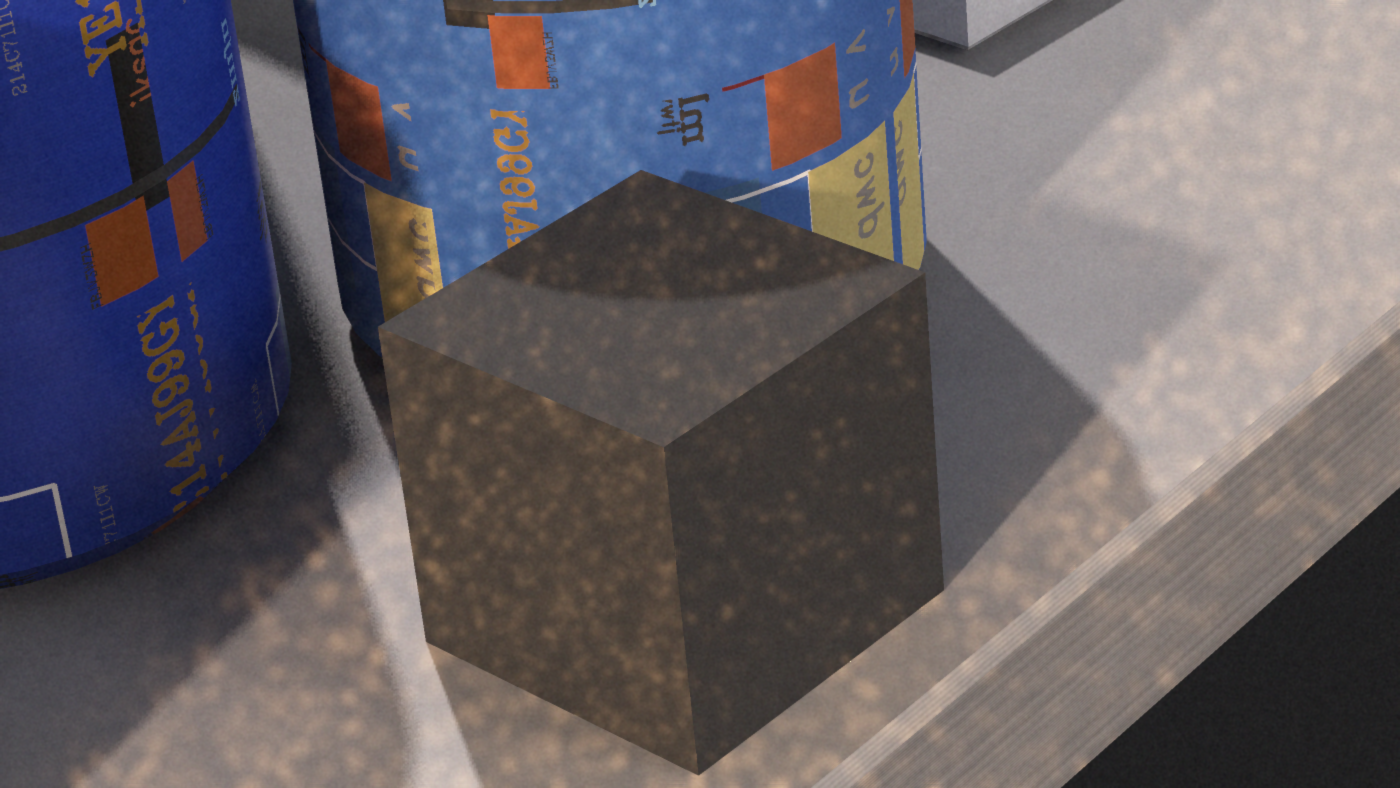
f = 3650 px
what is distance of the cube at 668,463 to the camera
0.394m
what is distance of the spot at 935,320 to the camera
0.497m
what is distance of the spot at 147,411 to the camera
0.452m
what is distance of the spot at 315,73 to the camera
0.474m
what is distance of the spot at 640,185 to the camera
0.443m
